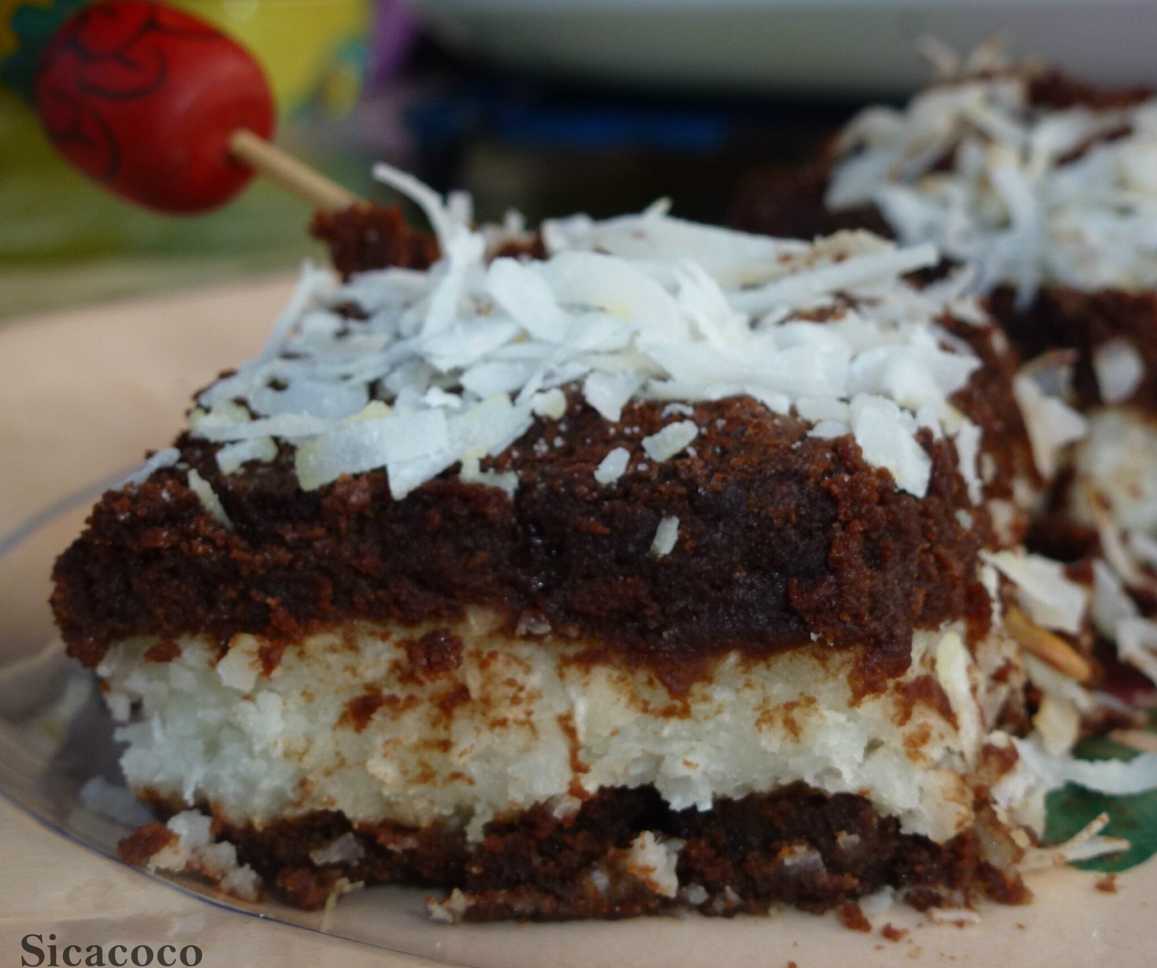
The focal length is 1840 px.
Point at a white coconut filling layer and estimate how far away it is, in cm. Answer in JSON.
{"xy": [537, 725], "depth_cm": 11.8}
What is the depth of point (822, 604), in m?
0.111
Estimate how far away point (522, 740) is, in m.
0.118
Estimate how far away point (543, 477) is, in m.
0.114
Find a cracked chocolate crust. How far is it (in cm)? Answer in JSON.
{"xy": [552, 546], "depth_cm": 11.4}
